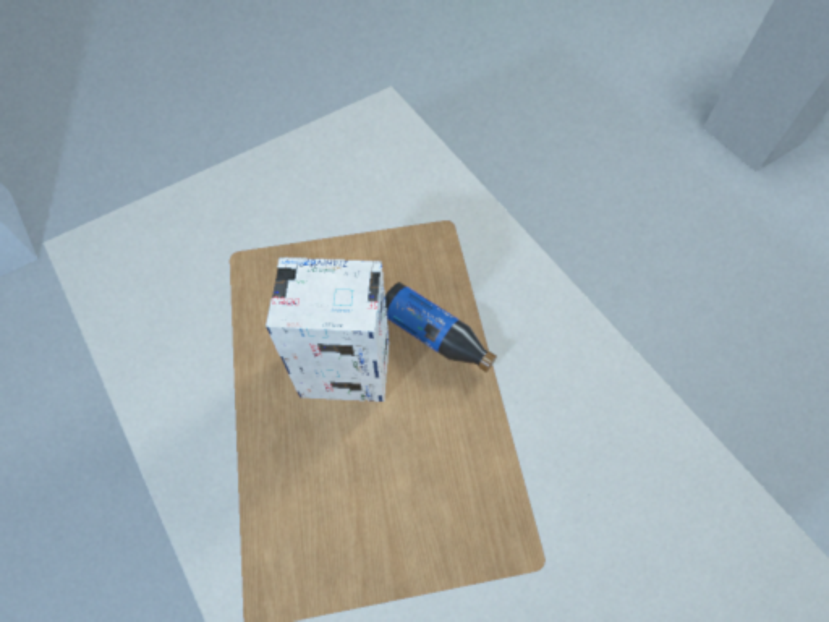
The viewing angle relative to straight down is 29°.
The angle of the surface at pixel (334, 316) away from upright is 90°.
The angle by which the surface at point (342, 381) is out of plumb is 0°.
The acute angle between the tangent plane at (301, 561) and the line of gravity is 90°.
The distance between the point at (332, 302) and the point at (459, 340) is 23.7 cm.
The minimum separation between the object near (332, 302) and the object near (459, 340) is 2.2 cm.
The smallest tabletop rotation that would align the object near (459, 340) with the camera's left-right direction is 37°.
